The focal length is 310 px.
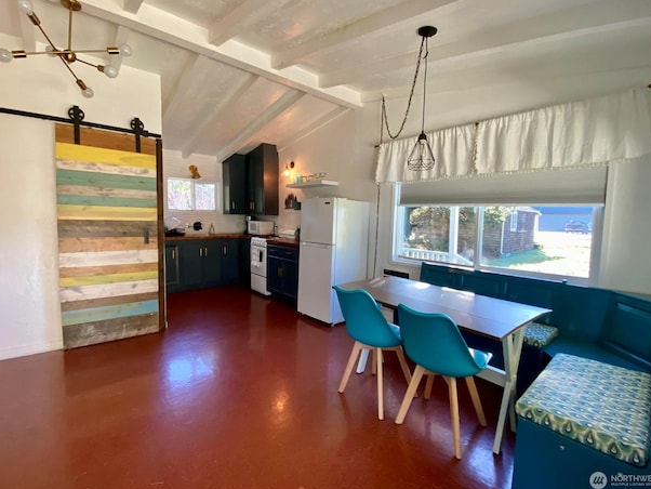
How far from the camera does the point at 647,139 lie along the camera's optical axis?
211 cm

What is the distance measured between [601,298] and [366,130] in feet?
9.89

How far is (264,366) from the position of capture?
2.84 metres

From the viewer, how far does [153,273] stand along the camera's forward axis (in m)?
3.45

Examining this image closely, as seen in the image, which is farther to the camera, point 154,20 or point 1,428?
point 154,20

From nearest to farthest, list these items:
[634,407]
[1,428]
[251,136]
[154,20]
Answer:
1. [634,407]
2. [1,428]
3. [154,20]
4. [251,136]

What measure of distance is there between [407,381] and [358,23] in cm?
289

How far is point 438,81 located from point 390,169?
3.31 feet

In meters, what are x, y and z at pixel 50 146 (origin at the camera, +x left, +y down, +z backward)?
(2.51, -0.90, -2.89)

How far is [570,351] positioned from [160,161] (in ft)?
13.3

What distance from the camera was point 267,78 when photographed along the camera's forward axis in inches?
128

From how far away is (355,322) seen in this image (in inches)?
89.1

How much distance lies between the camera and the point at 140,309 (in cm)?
341

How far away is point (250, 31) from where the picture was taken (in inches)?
107

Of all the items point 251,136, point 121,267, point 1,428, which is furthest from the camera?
point 251,136

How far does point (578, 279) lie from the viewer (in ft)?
8.39

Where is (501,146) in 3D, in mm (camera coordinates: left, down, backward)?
(-1576, -878, -2785)

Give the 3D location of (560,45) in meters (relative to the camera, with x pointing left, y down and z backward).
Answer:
(-1.78, -1.51, -2.34)

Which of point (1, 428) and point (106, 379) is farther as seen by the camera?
point (106, 379)

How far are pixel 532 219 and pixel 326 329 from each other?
245 centimetres

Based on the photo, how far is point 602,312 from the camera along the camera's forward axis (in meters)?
2.28

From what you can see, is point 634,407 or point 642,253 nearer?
point 634,407

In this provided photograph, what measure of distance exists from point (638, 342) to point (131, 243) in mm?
4279
